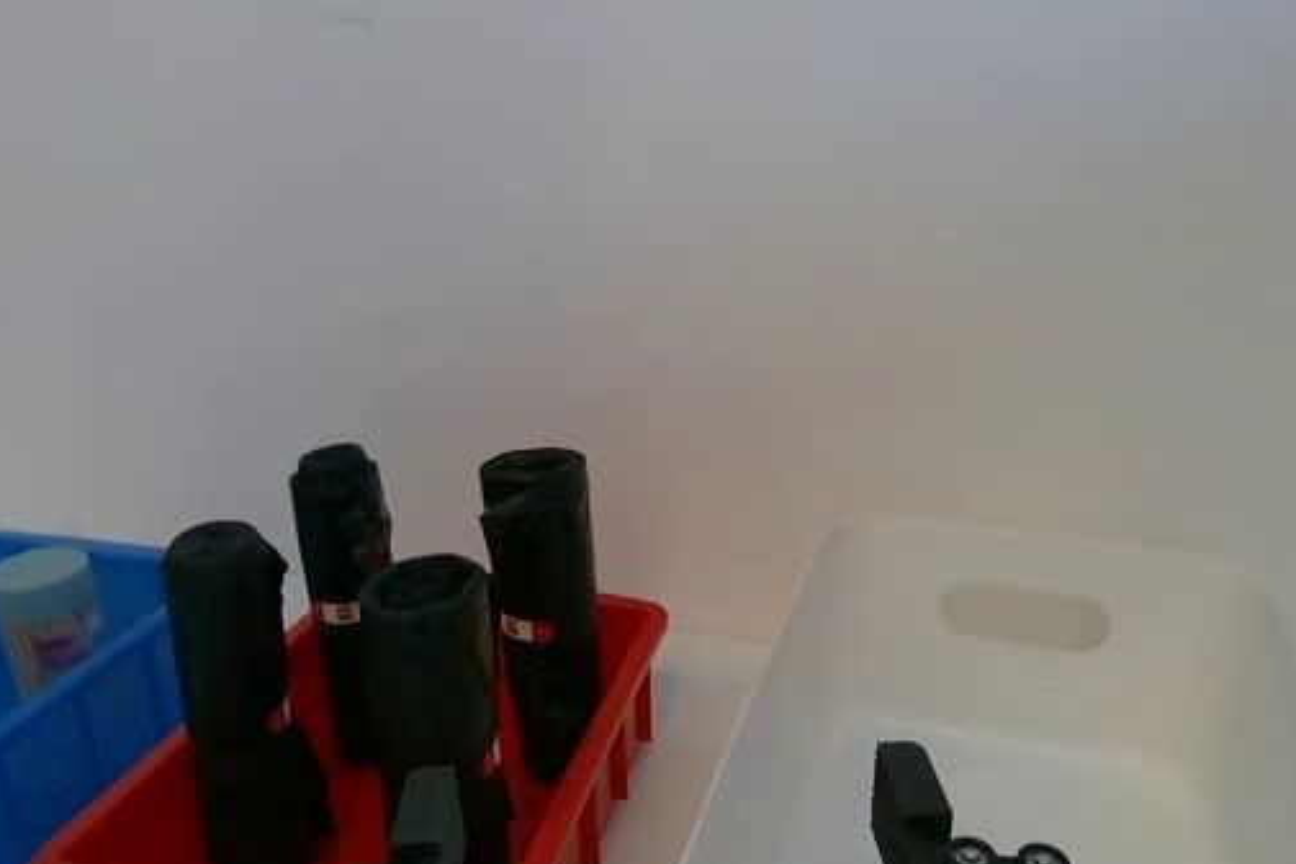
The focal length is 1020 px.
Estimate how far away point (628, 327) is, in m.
0.566
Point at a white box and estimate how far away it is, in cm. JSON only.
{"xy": [1114, 703], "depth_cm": 48.4}
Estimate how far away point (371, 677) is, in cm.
34.4
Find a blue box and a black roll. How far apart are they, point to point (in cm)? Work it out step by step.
Blue box: pixel (16, 772), depth ≈ 42.9 cm
Black roll: pixel (263, 790), depth ≈ 39.3 cm
Gap in the image plane ≈ 12.0 cm
Depth gap = 42.9 - 39.3 = 3.6 cm
Distance = √(gap in the image plane² + depth gap²) = √(12.0² + 3.6²) = 12.5 cm
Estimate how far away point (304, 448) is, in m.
0.660
